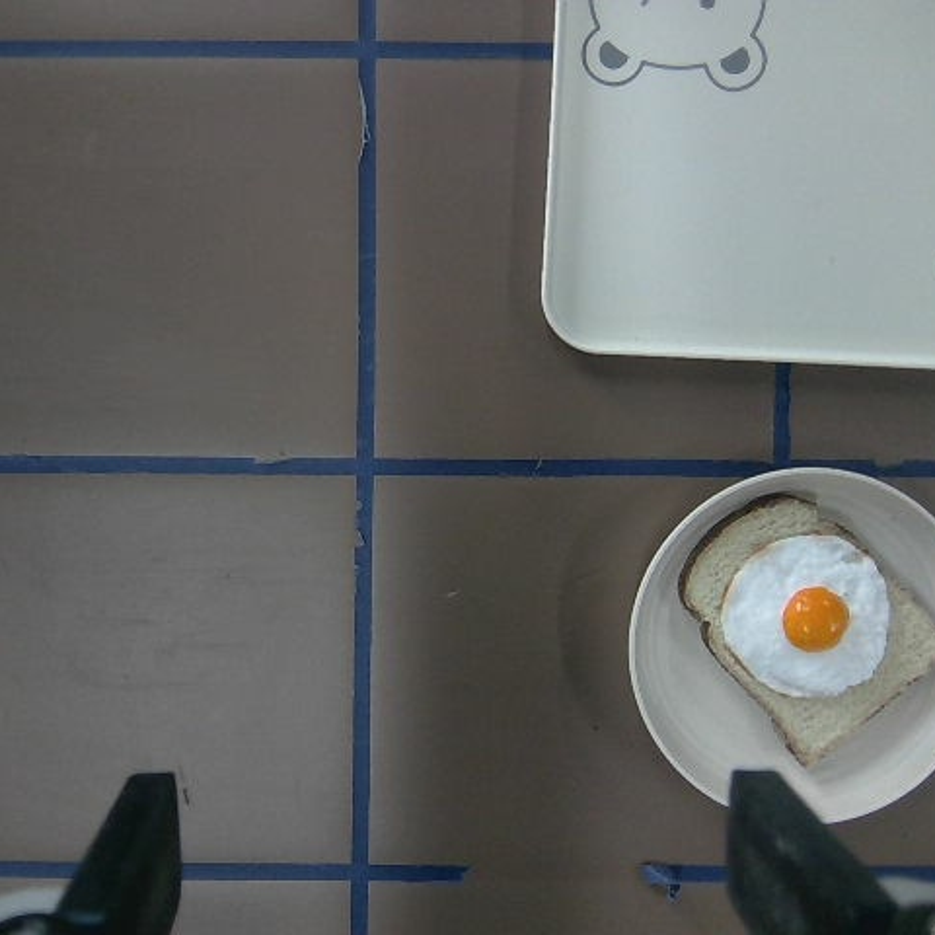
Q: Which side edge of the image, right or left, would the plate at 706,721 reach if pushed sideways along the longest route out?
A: left
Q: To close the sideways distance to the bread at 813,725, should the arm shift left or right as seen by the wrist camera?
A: right
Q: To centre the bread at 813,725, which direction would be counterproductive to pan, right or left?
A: left
